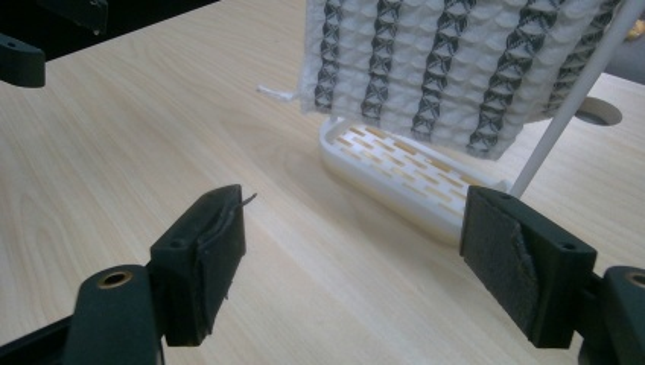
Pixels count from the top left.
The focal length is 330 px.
Say the depth of the point at <64, 177>. (in m) Round it. Number only.
0.30
Looking at this photo, is the point at <422, 25> farther from the camera than the point at <438, 216>? Answer yes or no.
No
Depth reading at the point at <341, 116>? (in m) Round it. Number only.
0.22
i need the depth for the point at <437, 238>
(in m) Round it. Number only.
0.24
Is the point at <385, 301> more in the foreground than the point at <565, 93>? Answer yes or no.
No
how far away is the point at <64, 177> from the point at <385, 301>
(in m) Round it. Number only.
0.30
I'd like to know the distance between the point at <565, 93> and the point at <437, 238>. (in m) Round it. Number only.
0.12
How far apart, point to point, are the point at <341, 116> and the point at <438, 216>? (in m) Round it. Number only.
0.10
